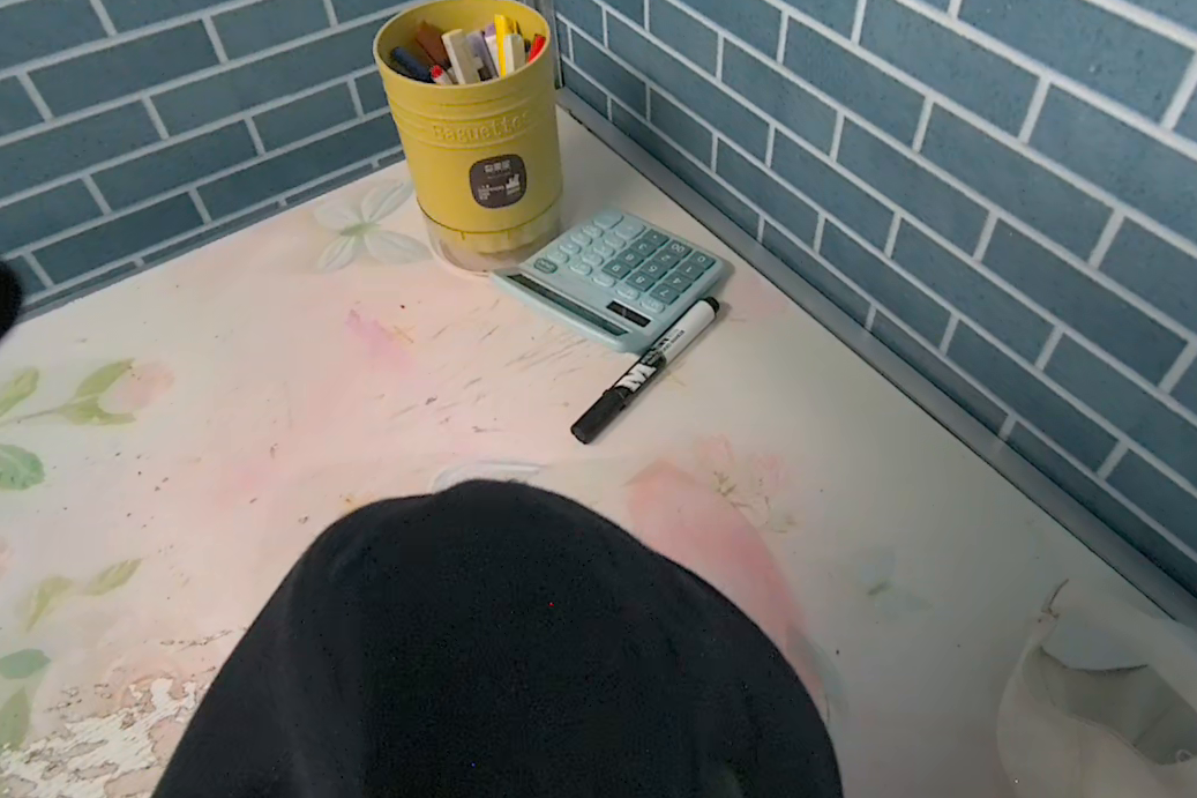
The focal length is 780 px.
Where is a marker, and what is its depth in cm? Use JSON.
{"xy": [700, 317], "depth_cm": 57.0}
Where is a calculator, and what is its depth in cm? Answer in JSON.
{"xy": [615, 278], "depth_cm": 58.6}
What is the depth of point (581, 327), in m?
0.557
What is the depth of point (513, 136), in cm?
53.0
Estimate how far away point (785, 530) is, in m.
0.486
